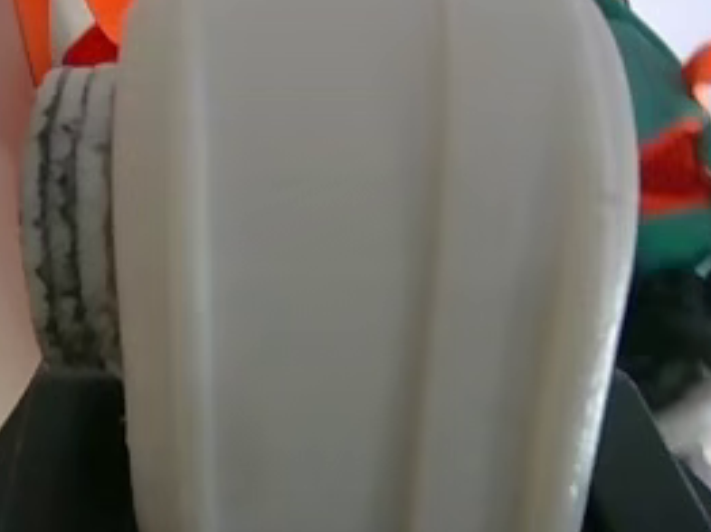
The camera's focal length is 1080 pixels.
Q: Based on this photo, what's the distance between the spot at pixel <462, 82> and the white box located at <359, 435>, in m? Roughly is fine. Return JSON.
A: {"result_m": 0.02}
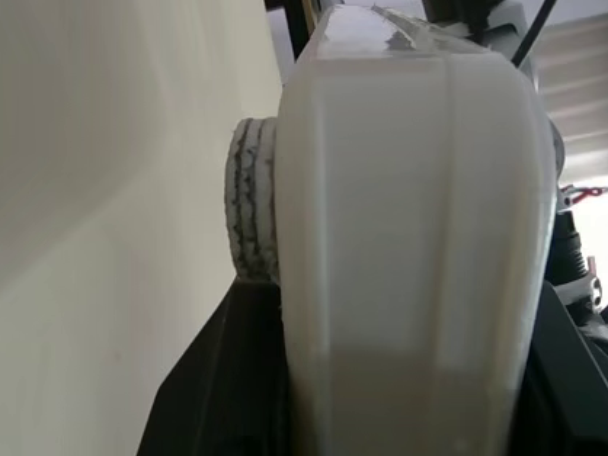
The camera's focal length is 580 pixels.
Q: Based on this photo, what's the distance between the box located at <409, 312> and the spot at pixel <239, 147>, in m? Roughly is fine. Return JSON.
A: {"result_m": 0.03}
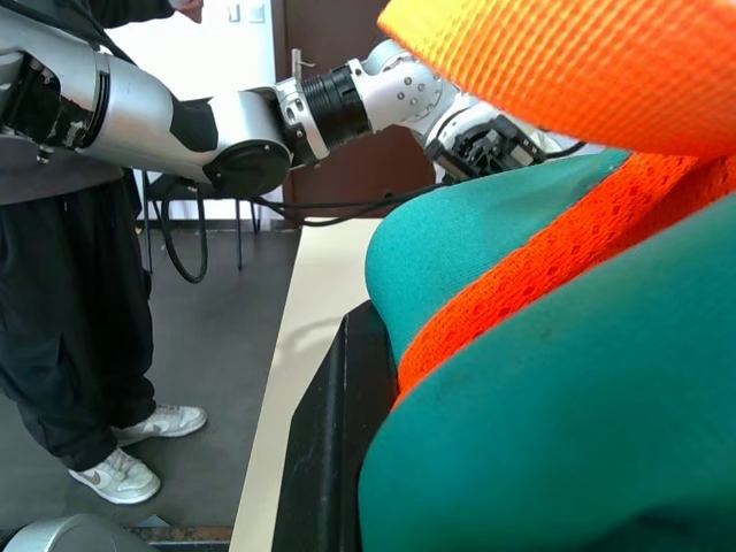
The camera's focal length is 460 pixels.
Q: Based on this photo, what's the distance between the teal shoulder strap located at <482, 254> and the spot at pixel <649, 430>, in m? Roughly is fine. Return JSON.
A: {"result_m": 0.03}
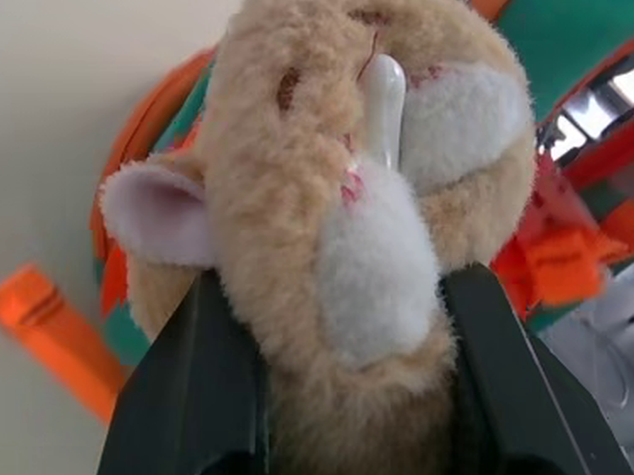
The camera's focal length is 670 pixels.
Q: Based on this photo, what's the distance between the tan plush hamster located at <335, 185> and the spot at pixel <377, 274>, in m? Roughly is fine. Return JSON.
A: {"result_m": 0.01}
